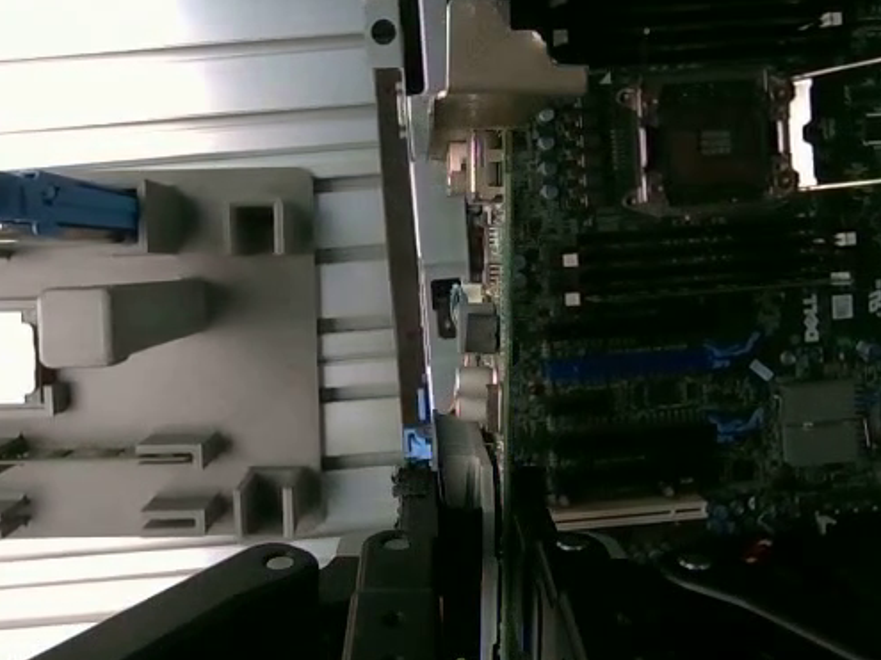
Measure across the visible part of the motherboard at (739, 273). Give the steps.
Real size ~ 25.3 cm
Endpoints: (718, 70), (765, 525)
Size in the image = sqrt((765 - 718)**2 + (525 - 70)**2) = 457 px
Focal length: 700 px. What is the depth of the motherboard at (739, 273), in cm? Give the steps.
Depth = focal length * real size / size in the image = 700 * 25.3 / 457 = 38.8 cm
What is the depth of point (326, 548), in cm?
40.6
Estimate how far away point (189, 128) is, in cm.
39.3
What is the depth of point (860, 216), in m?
0.382
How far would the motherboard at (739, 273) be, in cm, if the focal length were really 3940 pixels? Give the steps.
Depth = focal length * real size / size in the image = 3940 * 25.3 / 457 = 218.1 cm
